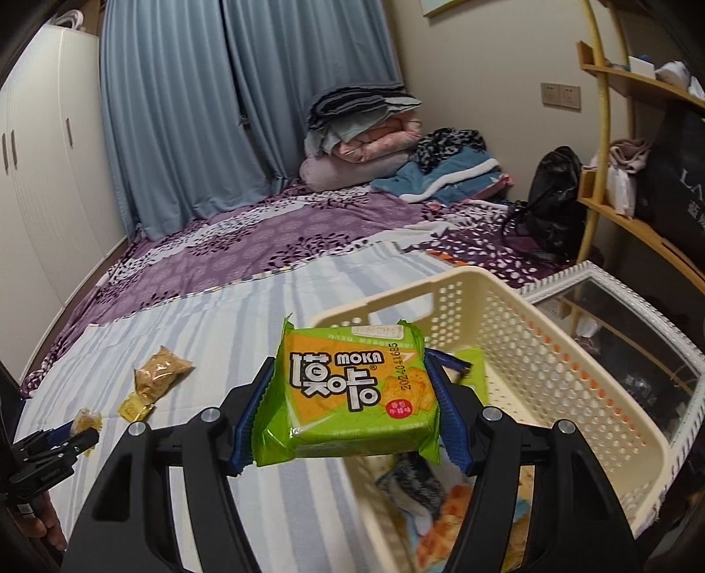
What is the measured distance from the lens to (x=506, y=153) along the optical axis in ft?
2.973

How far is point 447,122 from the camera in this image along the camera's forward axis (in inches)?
46.17

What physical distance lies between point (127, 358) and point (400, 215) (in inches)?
36.94

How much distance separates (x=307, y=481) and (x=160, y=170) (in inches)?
64.51

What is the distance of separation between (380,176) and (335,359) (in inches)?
51.67

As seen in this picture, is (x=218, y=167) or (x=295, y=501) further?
(x=218, y=167)

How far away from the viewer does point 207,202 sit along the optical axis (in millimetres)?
1378

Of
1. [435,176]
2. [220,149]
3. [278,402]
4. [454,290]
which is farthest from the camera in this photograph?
[220,149]

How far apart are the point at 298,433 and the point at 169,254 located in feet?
4.287

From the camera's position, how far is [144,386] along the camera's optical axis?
0.297 metres

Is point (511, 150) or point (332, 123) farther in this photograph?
point (332, 123)

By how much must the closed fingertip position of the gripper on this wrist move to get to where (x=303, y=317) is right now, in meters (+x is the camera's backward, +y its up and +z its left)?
(-0.300, -0.006, 0.078)

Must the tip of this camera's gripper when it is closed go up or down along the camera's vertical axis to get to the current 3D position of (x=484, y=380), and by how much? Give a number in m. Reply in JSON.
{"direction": "down", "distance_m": 0.047}

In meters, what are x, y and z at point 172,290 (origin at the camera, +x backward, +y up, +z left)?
(-0.773, 0.002, 0.605)

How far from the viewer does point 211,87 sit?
3.335ft

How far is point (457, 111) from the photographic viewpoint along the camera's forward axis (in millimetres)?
1070

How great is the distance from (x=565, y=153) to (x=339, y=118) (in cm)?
95.4

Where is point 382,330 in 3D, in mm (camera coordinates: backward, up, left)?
(-119, -18, -14)

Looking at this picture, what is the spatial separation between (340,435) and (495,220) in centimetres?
93.9

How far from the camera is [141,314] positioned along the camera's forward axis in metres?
0.669

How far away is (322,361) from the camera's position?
0.346ft

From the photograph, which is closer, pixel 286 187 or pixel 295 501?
pixel 295 501

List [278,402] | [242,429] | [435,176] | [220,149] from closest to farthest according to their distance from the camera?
[242,429] → [278,402] → [435,176] → [220,149]

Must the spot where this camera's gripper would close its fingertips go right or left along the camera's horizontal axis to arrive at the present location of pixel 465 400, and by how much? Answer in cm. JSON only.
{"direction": "right", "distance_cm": 3.9}

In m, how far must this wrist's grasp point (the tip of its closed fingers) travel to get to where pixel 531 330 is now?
0.175

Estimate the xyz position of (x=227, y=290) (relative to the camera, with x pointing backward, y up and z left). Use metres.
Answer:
(-0.698, 0.000, 0.344)

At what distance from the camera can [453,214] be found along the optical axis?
2.914 feet
